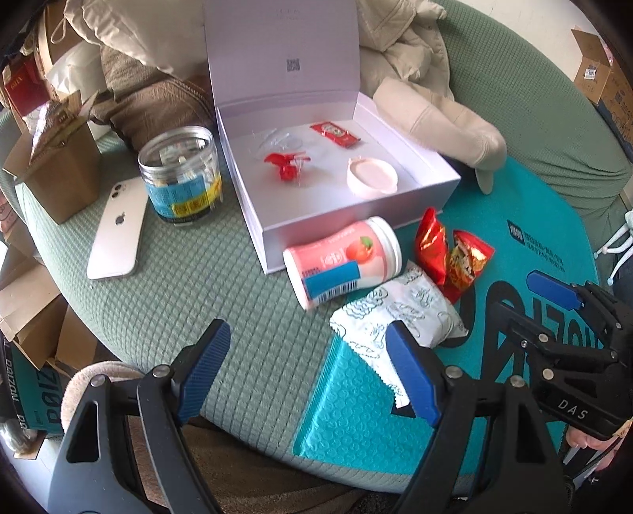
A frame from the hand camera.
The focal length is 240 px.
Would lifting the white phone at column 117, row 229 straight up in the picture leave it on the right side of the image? No.
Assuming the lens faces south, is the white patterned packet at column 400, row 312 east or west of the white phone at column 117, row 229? West.
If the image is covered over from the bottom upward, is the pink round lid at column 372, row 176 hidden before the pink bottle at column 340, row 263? No.
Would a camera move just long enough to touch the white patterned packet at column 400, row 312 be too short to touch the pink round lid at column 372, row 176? Yes.
